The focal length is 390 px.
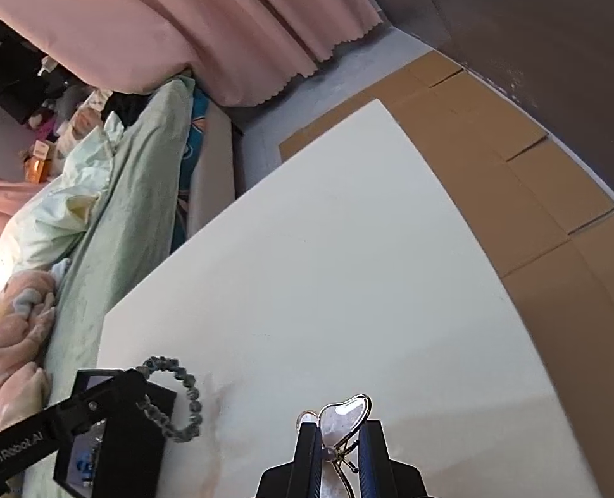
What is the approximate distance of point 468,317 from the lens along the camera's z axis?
18.0 centimetres

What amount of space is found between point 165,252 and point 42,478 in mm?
467

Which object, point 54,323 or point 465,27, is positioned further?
point 465,27

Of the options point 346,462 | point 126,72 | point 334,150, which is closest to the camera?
point 346,462

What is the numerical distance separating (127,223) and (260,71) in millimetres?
1114

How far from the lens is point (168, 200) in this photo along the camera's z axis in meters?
0.854

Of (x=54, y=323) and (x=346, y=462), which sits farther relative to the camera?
(x=54, y=323)

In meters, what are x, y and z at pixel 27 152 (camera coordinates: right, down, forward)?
(-1.785, -0.735, 2.006)

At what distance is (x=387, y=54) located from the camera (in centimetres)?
141.0

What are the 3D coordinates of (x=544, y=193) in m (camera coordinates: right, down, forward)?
(0.461, -0.133, 0.673)

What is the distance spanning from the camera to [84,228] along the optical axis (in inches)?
32.10

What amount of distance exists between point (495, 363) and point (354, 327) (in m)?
0.088

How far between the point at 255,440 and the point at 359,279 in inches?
4.80

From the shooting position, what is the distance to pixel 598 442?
0.388 metres

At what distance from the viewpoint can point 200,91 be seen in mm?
1482

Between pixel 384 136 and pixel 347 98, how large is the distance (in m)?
1.155

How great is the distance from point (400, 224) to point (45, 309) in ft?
2.457

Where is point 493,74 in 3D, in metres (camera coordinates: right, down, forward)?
(0.470, -0.491, 0.884)

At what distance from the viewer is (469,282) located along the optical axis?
190 mm

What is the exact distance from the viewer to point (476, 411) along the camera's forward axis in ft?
0.495

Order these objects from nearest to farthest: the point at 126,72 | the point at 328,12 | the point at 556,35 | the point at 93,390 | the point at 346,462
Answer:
the point at 346,462
the point at 93,390
the point at 556,35
the point at 126,72
the point at 328,12

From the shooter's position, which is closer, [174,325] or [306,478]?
[306,478]

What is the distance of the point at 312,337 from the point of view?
24.0cm
